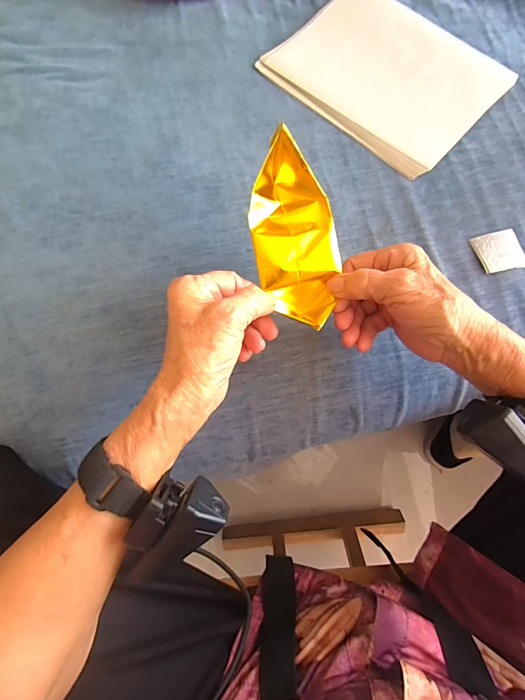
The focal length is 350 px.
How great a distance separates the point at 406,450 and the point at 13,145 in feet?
2.552

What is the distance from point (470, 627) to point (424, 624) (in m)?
0.062

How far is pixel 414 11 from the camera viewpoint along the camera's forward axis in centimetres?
44.8

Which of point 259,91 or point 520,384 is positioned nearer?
point 520,384

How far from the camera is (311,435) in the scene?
0.339 metres

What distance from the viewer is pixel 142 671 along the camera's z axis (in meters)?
0.265

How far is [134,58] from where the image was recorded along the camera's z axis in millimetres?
442

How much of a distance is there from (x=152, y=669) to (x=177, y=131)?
1.708ft

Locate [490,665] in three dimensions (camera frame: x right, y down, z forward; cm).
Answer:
(17.5, 24.2, 26.6)

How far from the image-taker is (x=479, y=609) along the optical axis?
299mm

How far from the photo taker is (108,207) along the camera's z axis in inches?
15.17

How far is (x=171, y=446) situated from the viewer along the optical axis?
235mm

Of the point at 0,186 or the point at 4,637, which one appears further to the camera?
the point at 0,186

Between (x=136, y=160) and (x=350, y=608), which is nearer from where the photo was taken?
(x=350, y=608)

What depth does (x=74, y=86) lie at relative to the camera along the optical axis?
42.3cm

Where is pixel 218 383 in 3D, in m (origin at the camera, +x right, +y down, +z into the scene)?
(-0.030, 0.023, 0.240)

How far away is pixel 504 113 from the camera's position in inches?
16.02

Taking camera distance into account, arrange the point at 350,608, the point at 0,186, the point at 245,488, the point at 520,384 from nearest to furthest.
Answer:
the point at 520,384 < the point at 350,608 < the point at 0,186 < the point at 245,488

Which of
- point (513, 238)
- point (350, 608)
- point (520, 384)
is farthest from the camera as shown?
point (513, 238)

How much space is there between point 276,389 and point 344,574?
0.240 metres

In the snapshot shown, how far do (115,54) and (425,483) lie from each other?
84.8cm

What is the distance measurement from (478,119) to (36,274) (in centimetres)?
52.1

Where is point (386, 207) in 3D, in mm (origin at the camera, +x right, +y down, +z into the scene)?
(137, -156, 381)
